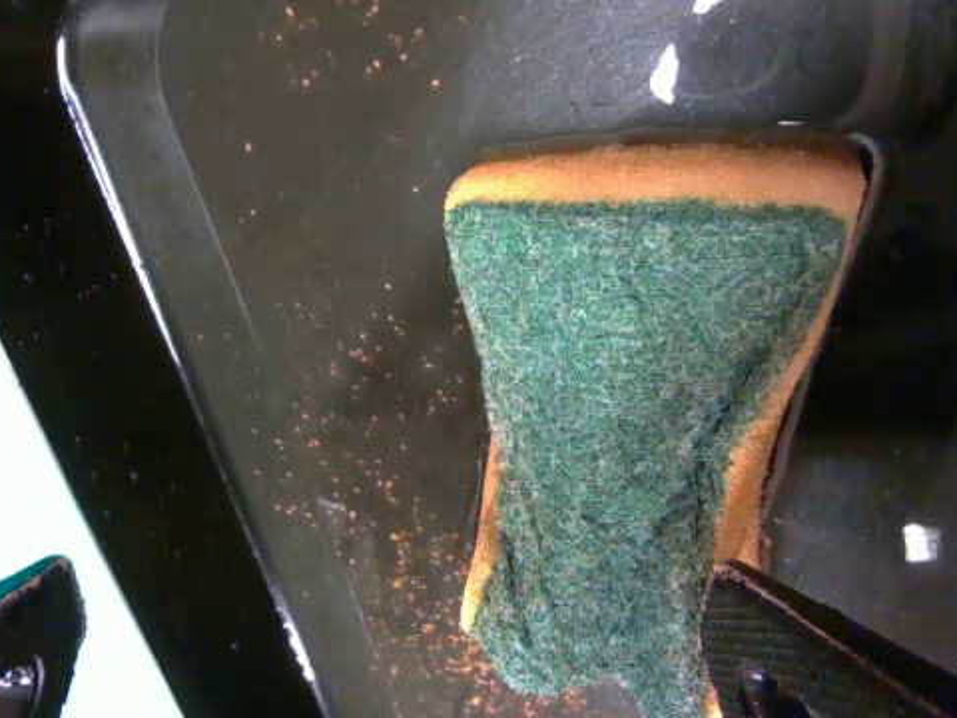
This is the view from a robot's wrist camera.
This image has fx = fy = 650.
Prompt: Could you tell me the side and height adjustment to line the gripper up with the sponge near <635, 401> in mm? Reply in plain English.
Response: Move 34 millimeters to the right and 28 millimeters up to align with the sponge near <635, 401>.

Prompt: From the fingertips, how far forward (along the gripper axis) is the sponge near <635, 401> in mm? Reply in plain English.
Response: I'd say 7 millimeters.

